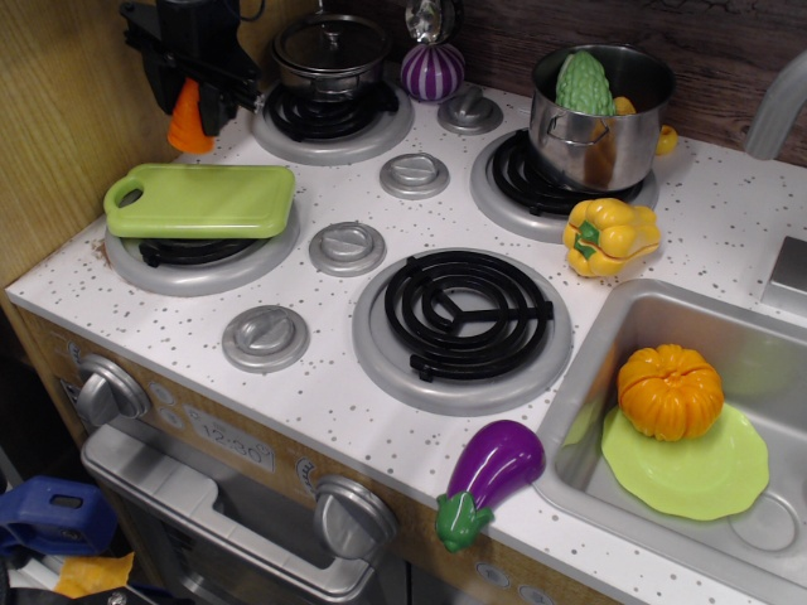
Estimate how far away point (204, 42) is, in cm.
46.0
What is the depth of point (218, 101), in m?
0.479
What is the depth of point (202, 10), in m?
0.441
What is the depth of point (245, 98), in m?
0.477
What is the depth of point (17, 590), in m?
0.258
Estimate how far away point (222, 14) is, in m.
0.462
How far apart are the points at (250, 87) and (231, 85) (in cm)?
1.7
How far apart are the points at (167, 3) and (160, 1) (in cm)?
0.5
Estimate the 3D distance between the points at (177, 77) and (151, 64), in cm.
2.8
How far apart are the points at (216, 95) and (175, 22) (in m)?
0.047
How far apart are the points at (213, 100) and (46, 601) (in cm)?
31.8
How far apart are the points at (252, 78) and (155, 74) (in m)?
0.074
